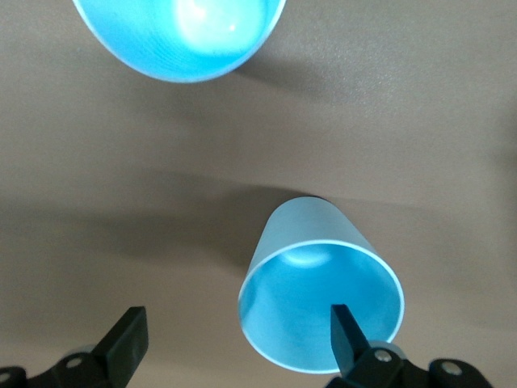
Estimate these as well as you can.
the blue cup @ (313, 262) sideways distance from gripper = right by 50 mm
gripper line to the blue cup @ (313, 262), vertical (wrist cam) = up by 3 mm
